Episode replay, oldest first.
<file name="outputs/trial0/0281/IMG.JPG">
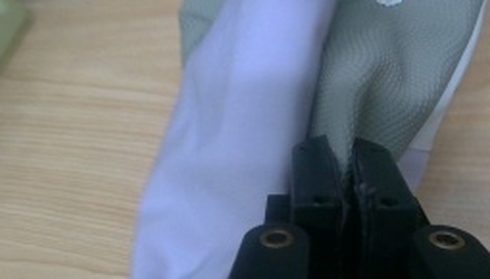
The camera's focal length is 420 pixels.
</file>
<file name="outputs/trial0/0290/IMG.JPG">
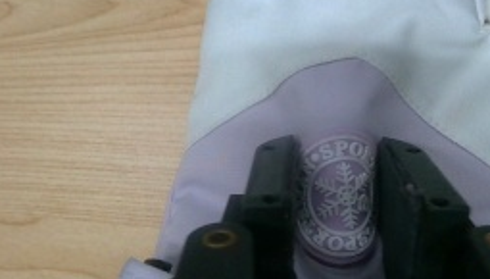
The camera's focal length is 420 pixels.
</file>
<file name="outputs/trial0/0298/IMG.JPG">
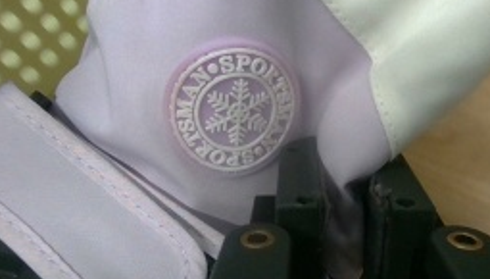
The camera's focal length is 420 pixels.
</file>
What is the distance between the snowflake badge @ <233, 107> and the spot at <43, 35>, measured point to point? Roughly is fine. 8 in
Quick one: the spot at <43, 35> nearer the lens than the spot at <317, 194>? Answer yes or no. no
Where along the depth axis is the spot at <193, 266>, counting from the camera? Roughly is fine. 3 in
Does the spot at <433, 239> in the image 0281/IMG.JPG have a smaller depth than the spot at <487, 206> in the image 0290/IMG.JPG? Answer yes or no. yes
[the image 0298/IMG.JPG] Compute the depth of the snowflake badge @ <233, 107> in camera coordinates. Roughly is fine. 4 in
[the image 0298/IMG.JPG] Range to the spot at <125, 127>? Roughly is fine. 4 in
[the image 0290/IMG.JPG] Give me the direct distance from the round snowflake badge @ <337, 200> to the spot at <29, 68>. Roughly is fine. 6 in
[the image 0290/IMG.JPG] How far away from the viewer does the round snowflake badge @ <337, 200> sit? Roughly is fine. 4 in
